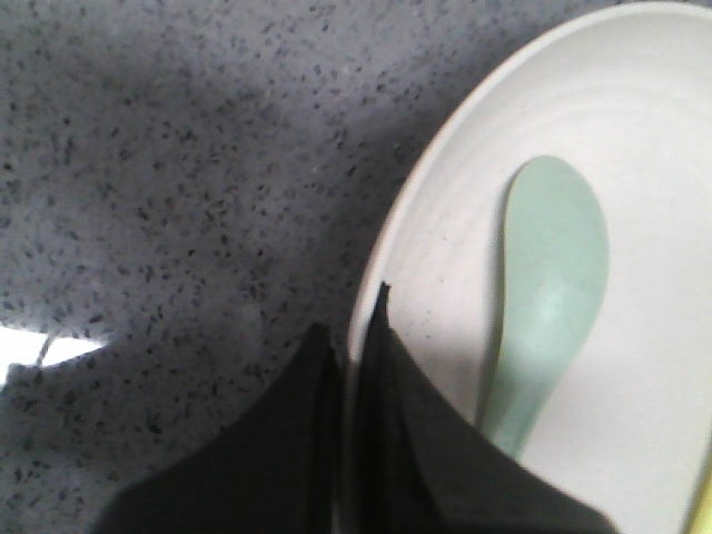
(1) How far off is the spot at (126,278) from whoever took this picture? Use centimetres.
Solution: 14.4 centimetres
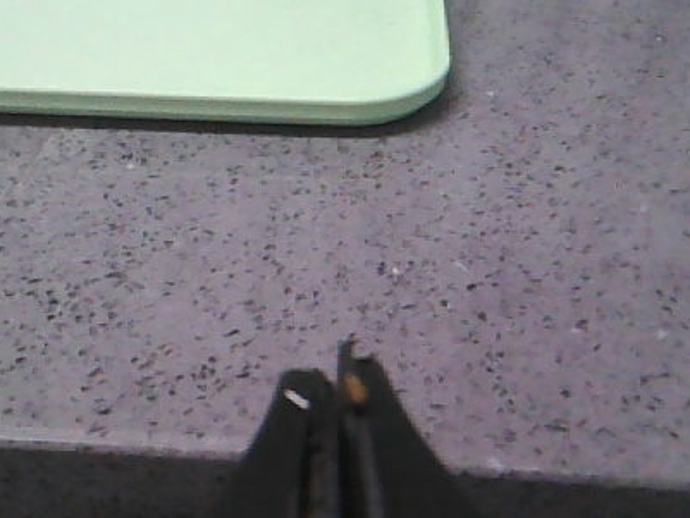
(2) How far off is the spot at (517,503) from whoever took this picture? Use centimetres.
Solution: 17.7 centimetres
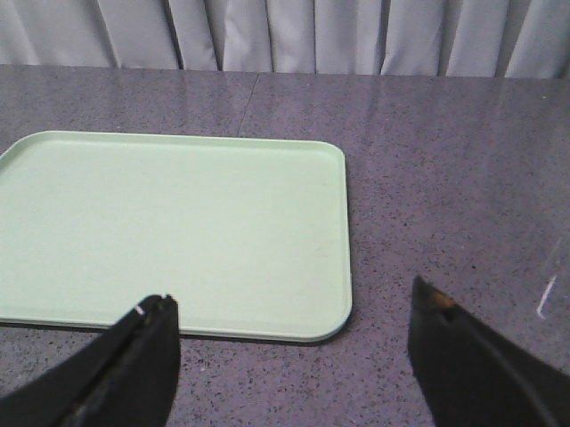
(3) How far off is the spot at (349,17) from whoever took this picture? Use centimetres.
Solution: 66.1 centimetres
